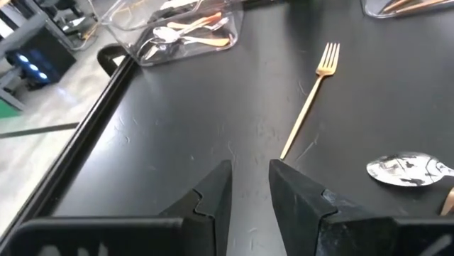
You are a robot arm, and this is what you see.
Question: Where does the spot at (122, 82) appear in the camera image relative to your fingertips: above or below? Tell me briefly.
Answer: In the camera image, the spot at (122, 82) is above the fingertips.

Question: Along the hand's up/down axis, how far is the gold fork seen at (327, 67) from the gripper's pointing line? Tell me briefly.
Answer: Should be 30 millimeters up.

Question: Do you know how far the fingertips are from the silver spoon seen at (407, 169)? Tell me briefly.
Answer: Estimated at 168 millimeters.

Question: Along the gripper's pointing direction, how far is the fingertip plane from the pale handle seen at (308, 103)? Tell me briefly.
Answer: That'd be 180 millimeters.

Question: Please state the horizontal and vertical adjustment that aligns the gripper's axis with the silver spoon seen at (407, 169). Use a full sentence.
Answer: It's 143 millimeters right and 43 millimeters down in the gripper's frame.

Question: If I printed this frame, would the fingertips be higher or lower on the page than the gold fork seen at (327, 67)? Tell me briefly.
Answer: In the frame, the fingertips appear lower than the gold fork seen at (327, 67).

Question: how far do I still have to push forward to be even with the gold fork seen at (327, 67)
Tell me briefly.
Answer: Roughly 224 millimeters.

